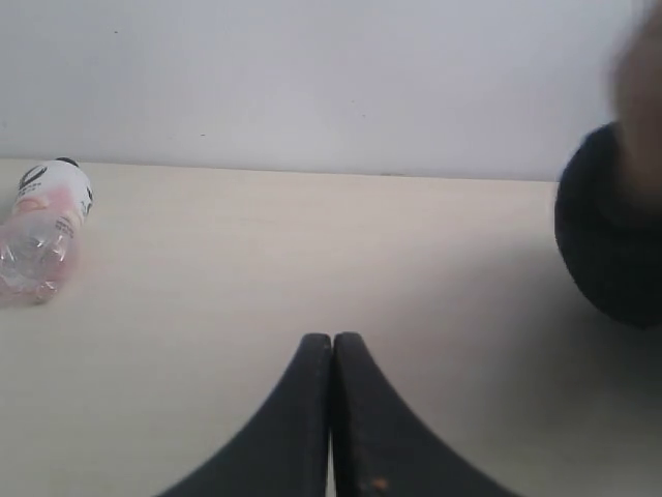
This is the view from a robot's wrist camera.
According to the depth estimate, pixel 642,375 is 15.4 inches from the camera.
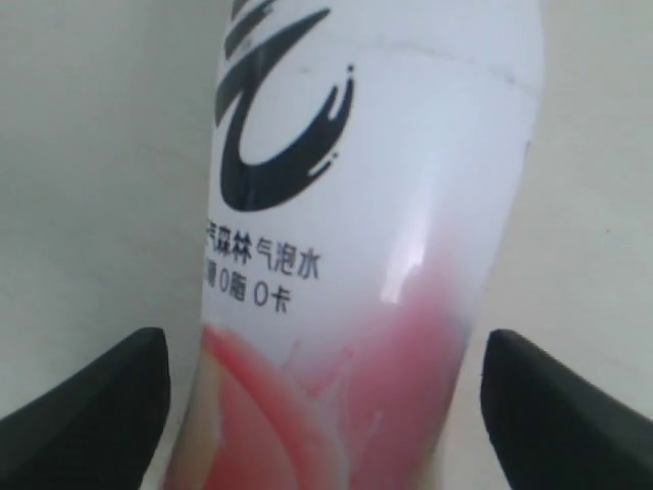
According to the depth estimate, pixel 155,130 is 6.1 inches from the camera.
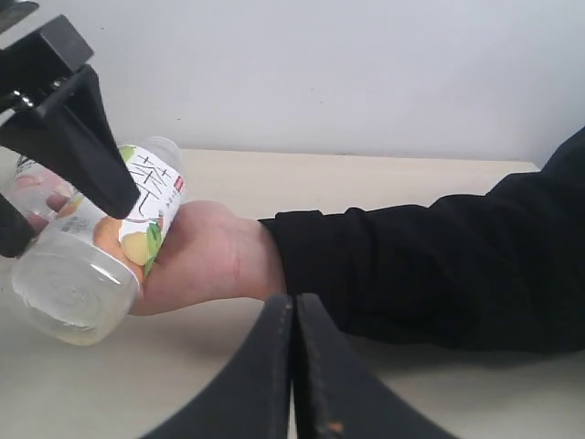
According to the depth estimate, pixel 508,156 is 28.0 inches from the camera.
